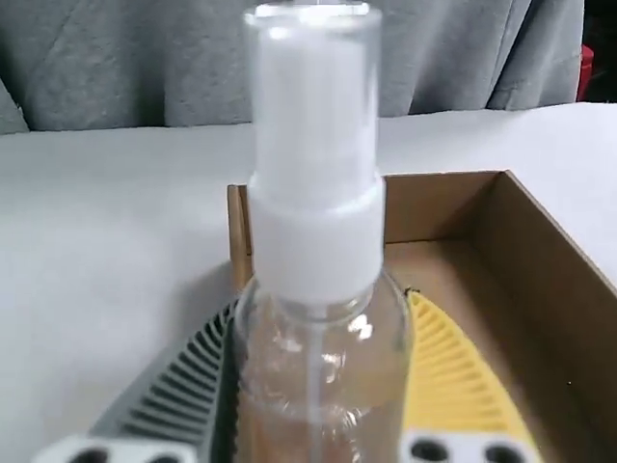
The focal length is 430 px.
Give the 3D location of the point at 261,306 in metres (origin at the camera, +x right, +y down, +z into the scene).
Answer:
(-0.011, 0.016, 0.100)

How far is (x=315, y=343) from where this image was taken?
9.1 centimetres

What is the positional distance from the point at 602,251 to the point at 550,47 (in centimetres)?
25.7

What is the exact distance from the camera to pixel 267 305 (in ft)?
0.321

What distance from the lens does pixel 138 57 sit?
37.2cm

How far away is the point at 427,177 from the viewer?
0.271 m

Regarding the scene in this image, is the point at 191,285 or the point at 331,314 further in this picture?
the point at 191,285

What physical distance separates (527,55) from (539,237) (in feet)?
0.966

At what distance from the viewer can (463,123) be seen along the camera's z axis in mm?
433

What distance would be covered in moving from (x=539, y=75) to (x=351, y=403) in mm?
485

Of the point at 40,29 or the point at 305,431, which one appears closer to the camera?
the point at 305,431

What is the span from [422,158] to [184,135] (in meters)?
0.225

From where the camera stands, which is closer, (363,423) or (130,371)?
(363,423)

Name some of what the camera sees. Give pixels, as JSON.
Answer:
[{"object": "clear bottle", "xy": [323, 358]}]

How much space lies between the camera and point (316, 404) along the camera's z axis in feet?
0.306

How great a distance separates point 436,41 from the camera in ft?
1.398

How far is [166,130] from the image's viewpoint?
427mm

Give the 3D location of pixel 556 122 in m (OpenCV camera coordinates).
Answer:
(0.249, -0.115, 0.440)
